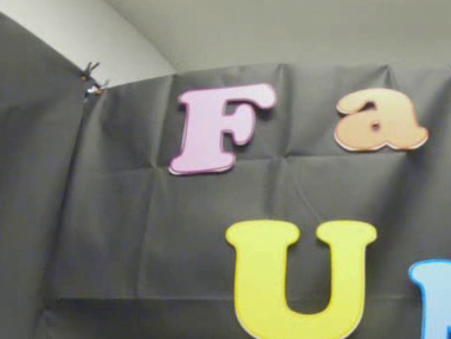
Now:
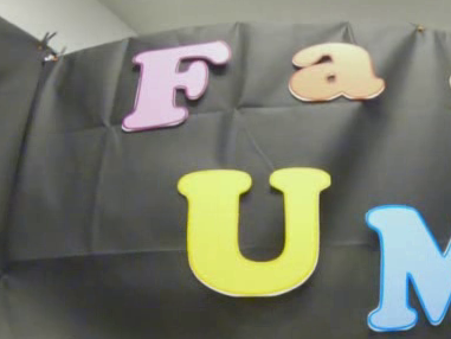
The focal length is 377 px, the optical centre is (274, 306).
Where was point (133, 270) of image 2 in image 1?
[179, 317]
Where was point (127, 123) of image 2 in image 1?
[174, 166]
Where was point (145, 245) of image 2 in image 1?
[192, 293]
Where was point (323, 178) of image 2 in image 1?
[369, 231]
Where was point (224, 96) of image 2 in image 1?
[270, 143]
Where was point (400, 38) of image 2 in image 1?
[440, 83]
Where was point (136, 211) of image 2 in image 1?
[184, 257]
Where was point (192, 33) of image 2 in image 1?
[236, 73]
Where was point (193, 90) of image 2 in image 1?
[240, 135]
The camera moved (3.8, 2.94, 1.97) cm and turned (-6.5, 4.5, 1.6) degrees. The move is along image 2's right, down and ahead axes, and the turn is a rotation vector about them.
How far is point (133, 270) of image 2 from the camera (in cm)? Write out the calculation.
In image 1: (179, 317)
Lens distortion: too large to triangulate
Depth by eye: about 84.9 cm
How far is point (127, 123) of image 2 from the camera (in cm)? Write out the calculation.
In image 1: (174, 166)
Lens distortion: too large to triangulate
Depth by eye: about 84.9 cm
